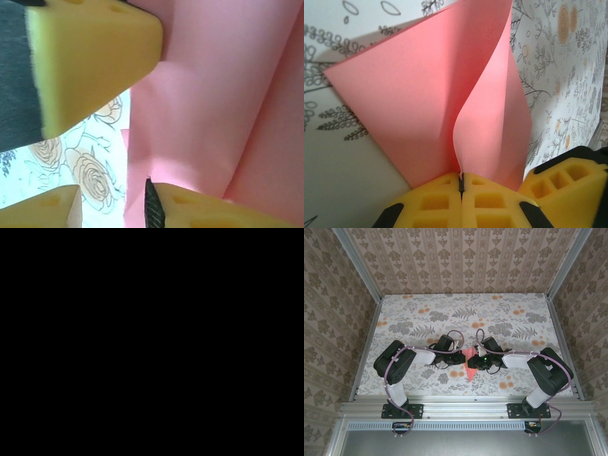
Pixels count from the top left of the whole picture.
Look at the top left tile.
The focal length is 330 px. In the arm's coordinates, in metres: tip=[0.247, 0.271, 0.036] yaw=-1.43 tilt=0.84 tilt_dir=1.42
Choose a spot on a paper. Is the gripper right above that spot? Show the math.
Paper: pixel (263, 37)
Going straight down, the gripper lands at: (168, 167)
Gap right in the picture: about 0.028 m
Gap up in the picture: about 0.045 m
Picture right, in the arm's axes = (cos(yaw), sin(yaw)) = (cos(-1.43), sin(-1.43)) = (0.140, -0.990)
Picture up, in the arm's axes = (-sin(yaw), cos(yaw)) = (0.990, 0.140)
Move = gap right * picture right + gap up * picture up = 0.028 * (0.140, -0.990) + 0.045 * (0.990, 0.140) = (0.048, -0.021) m
Goal = tip + move = (0.247, 0.271) + (0.048, -0.021) = (0.295, 0.250) m
Distance to move = sqrt(0.048^2 + (-0.021)^2) = 0.052 m
Lined up (within 0.02 m)? 0.052 >= 0.02, so no
